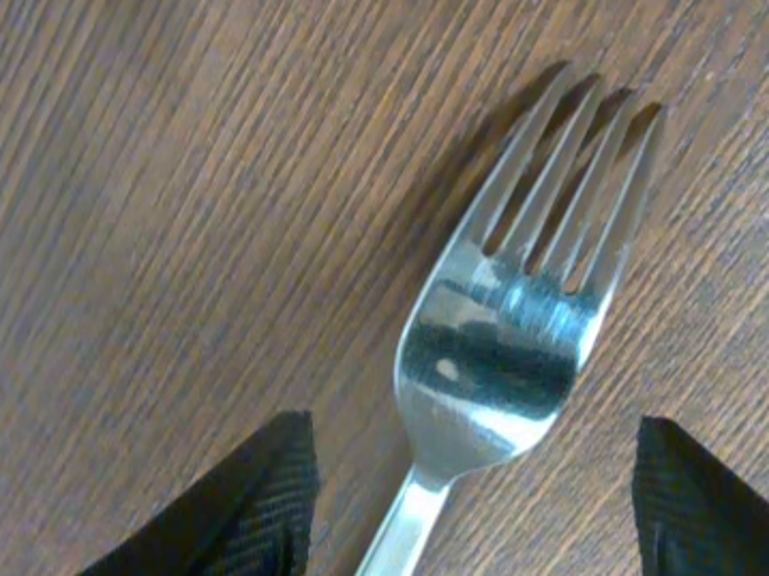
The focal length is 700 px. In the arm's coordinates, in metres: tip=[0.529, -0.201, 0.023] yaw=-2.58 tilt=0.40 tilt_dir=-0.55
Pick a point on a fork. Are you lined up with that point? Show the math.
Fork: at (500, 335)
Going straight down, the gripper lands at: (491, 392)
Offset right in the image ≈ 0.001 m
Offset up in the image ≈ 0.010 m
Image right, in the arm's axes = (cos(yaw), sin(yaw)) = (cos(-2.58), sin(-2.58)) = (-0.846, -0.533)
Image up, in the arm's axes = (-sin(yaw), cos(yaw)) = (0.533, -0.846)
Move = offset right * image right + offset up * image up = 0.001 * (-0.846, -0.533) + 0.010 * (0.533, -0.846) = (0.004, -0.009) m
Target = tip + move = (0.529, -0.201) + (0.004, -0.009) = (0.533, -0.210) m
Distance to move = sqrt(0.004^2 + (-0.009)^2) = 0.010 m
Lined up (within 0.02 m)? 0.010 < 0.02, so yes
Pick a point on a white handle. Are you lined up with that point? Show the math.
White handle: at (403, 532)
Going straight down, the gripper lands at: (491, 392)
Offset right in the image ≈ -0.016 m
Offset up in the image ≈ -0.030 m
Image right, in the arm's axes = (cos(yaw), sin(yaw)) = (cos(-2.58), sin(-2.58)) = (-0.846, -0.533)
Image up, in the arm's axes = (-sin(yaw), cos(yaw)) = (0.533, -0.846)
Move = offset right * image right + offset up * image up = -0.016 * (-0.846, -0.533) + (-0.030) * (0.533, -0.846) = (-0.002, 0.034) m
Target = tip + move = (0.529, -0.201) + (-0.002, 0.034) = (0.527, -0.167) m
Distance to move = sqrt((-0.002)^2 + 0.034^2) = 0.034 m
Lined up (within 0.02 m)? 0.034 >= 0.02, so no
